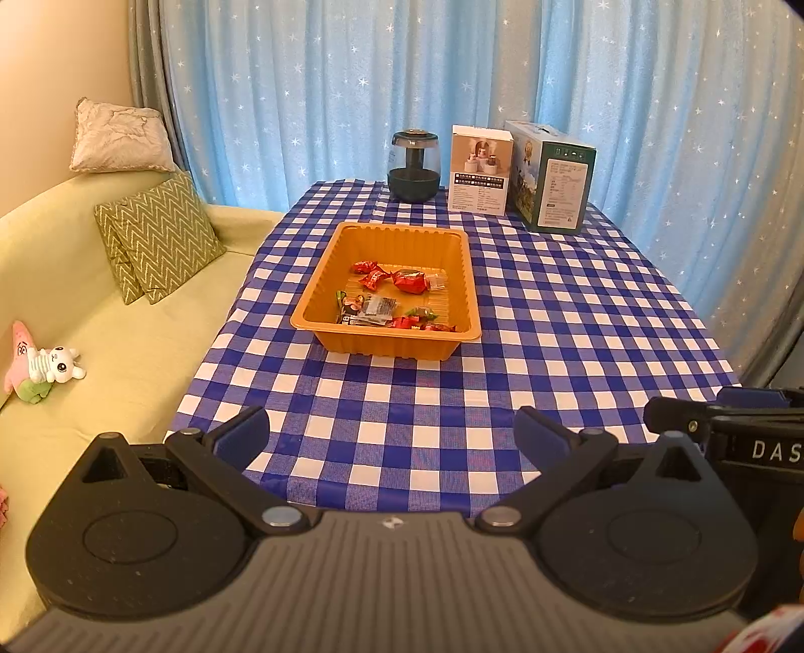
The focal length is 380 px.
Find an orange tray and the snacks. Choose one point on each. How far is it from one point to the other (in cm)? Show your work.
Orange tray: pixel (381, 346), depth ≈ 44.1 cm
Snacks: pixel (378, 307), depth ≈ 48.4 cm
Offset in the image plane ≈ 4.7 cm
Depth offset = 48.4 - 44.1 = 4.3 cm
Total distance = √(offset in the image plane² + depth offset²) = √(4.7² + 4.3²) = 6.4 cm
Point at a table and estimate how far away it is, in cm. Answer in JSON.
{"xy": [577, 312], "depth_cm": 53.8}
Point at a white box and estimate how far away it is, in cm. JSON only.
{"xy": [479, 170], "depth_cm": 75.6}
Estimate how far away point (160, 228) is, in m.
1.079
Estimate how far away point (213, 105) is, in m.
1.161
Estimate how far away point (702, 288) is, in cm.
96.5
